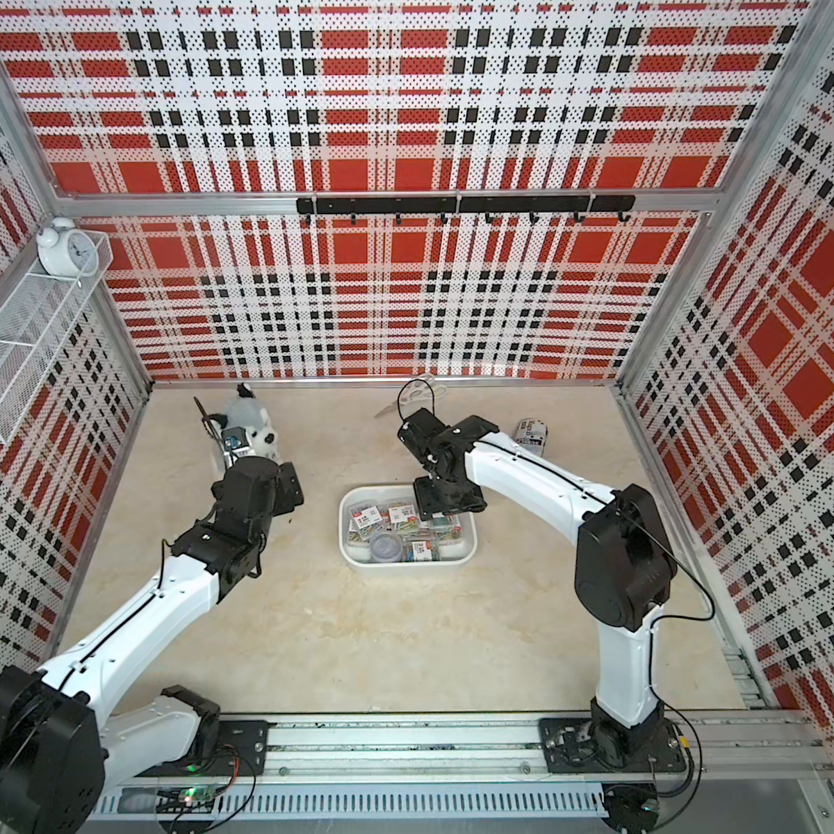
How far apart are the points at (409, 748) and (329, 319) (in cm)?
84.4
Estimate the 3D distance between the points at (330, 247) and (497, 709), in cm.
87.5
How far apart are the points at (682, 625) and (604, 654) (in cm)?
39.1
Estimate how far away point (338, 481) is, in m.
1.060
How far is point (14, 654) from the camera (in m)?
0.816
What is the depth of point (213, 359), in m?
1.243
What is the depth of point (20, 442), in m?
0.844
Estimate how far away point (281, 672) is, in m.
0.823
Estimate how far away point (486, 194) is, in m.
0.920
